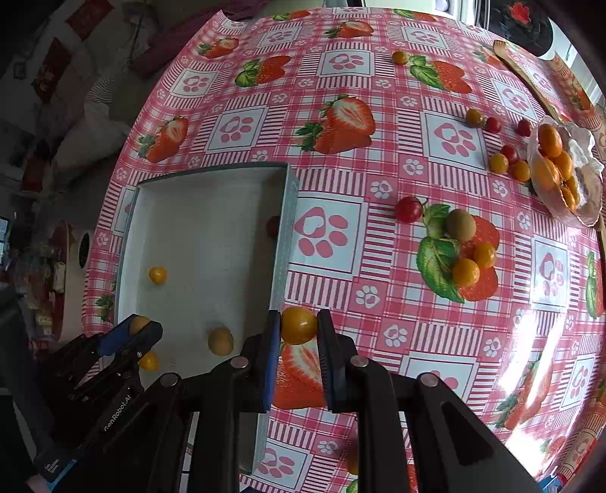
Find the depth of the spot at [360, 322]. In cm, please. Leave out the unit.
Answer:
18.0
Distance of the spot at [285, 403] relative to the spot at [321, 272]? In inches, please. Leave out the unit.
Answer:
4.9
